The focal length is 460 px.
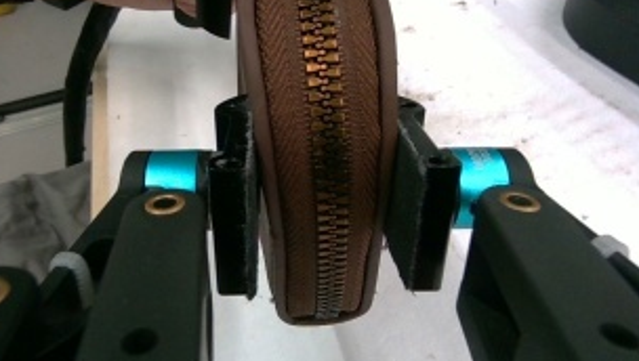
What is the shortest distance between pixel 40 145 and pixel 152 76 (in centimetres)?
129.9

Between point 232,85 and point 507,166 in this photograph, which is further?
point 232,85

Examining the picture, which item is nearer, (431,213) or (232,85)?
(431,213)

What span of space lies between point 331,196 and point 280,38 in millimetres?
33

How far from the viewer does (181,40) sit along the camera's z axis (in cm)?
33.7

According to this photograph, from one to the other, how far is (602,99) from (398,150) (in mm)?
206

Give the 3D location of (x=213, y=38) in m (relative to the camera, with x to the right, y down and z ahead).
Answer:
(-0.080, -0.107, 0.334)

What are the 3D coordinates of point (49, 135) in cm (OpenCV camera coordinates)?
(-87.3, -14.5, 139.6)

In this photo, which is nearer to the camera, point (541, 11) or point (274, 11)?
point (274, 11)

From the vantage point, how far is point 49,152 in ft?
4.39

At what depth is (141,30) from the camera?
356mm

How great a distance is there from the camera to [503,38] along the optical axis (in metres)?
0.30

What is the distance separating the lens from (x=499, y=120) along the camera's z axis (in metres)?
0.24

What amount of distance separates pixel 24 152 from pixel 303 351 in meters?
1.50

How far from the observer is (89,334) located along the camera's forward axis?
0.156ft

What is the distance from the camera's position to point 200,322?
5.1 centimetres

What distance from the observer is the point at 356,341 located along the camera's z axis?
0.17 metres

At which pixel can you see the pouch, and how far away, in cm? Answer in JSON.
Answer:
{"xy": [312, 40], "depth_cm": 8.5}
